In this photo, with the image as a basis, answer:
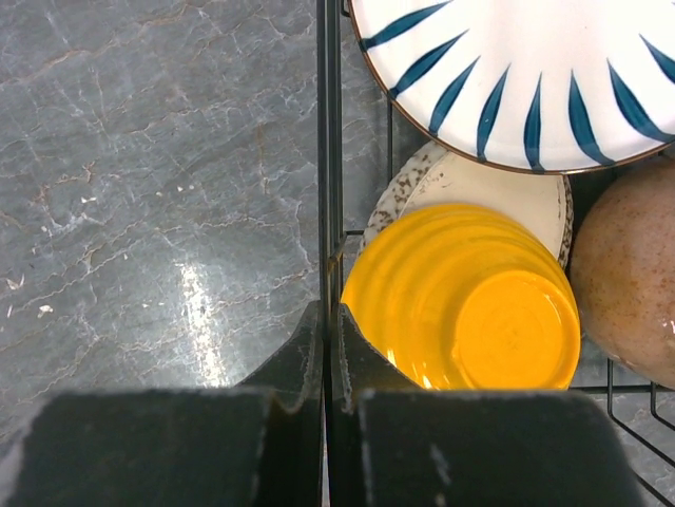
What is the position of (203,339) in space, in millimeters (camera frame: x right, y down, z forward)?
(-85, 55, 264)

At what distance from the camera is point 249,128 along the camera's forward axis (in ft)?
0.82

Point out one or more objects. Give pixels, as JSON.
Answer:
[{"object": "black wire basket", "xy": [328, 158]}]

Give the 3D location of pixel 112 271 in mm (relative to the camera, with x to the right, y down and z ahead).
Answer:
(-141, 11, 259)

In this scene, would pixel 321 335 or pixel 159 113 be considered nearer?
pixel 321 335

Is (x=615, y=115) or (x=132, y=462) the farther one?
(x=615, y=115)

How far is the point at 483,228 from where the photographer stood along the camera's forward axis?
18.8 cm

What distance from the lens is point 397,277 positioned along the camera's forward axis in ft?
0.59

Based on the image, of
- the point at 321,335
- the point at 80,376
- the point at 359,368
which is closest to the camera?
the point at 359,368

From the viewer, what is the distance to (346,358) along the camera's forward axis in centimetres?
9.3

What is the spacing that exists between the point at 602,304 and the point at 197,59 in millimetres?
261

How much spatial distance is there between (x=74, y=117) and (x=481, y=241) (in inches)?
9.66

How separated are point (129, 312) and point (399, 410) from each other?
267 millimetres

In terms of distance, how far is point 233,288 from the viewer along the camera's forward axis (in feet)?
0.85

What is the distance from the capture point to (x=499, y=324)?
169 mm

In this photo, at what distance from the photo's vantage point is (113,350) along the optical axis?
26.4 cm

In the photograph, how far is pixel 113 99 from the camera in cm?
24.7

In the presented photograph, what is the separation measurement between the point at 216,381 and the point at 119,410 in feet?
0.82
